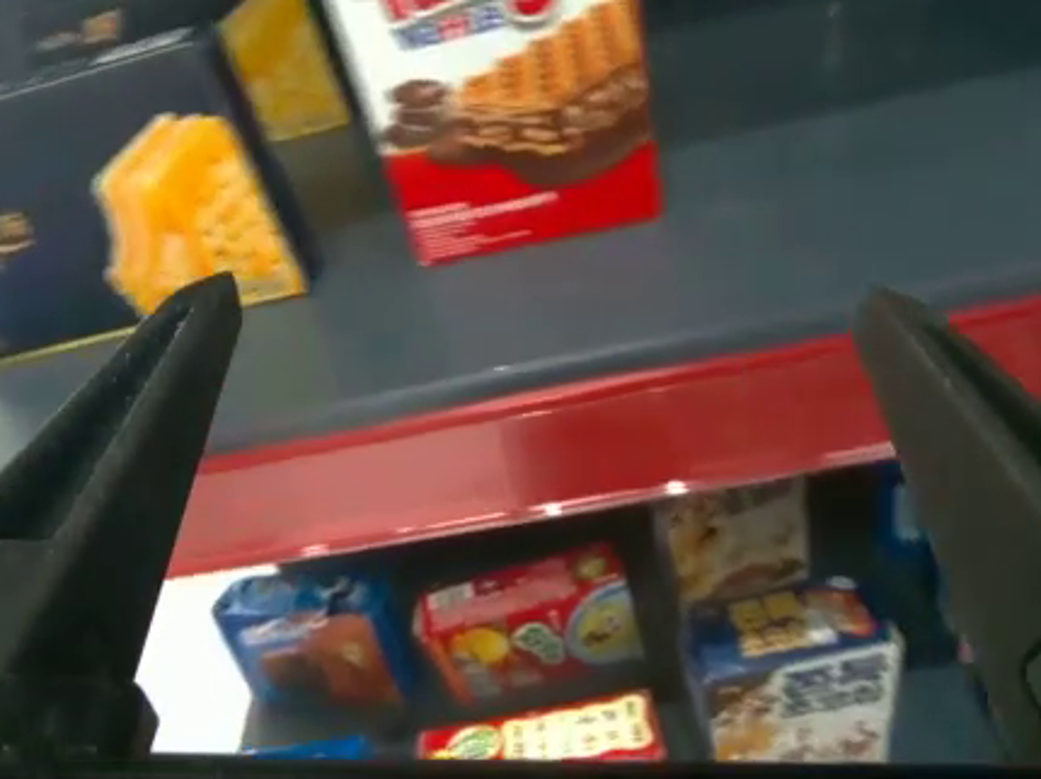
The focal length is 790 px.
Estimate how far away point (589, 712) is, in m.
0.504
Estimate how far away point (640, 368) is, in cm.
25.0
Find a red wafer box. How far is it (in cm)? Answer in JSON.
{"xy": [497, 66], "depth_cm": 26.6}
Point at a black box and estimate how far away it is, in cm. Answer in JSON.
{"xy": [73, 197], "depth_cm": 29.7}
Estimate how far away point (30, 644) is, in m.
0.069
